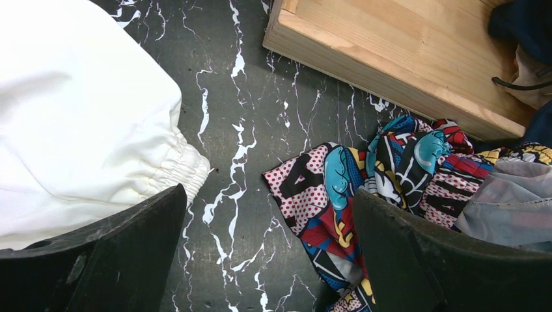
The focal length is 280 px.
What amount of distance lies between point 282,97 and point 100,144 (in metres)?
0.19

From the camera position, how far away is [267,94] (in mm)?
316

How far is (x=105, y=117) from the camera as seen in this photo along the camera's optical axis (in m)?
0.23

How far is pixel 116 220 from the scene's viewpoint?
96 millimetres

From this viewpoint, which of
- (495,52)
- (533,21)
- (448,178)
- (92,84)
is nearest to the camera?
(92,84)

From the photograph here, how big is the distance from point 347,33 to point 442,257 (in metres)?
0.34

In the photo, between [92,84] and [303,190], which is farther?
[303,190]

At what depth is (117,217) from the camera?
9.8cm

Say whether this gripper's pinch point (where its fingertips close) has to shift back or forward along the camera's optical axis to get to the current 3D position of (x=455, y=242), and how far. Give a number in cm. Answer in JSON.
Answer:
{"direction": "back", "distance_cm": 7.4}

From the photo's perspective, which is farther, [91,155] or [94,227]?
[91,155]

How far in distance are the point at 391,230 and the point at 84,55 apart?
0.851 ft

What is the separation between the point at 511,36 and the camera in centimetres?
42.4

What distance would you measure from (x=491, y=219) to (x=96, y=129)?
1.231 ft

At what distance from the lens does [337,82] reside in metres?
0.35

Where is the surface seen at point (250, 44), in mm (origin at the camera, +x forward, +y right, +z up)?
(314, -22, 128)

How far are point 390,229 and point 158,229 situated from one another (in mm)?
89

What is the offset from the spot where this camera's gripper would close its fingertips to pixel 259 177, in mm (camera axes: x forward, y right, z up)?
(156, -10, -3)

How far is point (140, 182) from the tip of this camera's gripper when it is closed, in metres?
0.14

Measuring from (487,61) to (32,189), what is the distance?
1.948 ft

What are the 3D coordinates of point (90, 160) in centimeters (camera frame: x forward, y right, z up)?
(22.0, -14.2, -0.1)

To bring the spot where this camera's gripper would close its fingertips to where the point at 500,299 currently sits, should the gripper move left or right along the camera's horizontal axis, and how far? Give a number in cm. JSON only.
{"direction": "right", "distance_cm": 4.8}

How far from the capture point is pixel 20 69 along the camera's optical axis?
198mm

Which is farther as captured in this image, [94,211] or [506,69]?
[506,69]

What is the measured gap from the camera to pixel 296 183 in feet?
0.99

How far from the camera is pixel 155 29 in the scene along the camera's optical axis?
0.923ft

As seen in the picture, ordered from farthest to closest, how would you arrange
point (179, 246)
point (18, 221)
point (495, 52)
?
point (495, 52)
point (179, 246)
point (18, 221)

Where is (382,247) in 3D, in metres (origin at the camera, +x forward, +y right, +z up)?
(0.107, 0.043, -0.034)
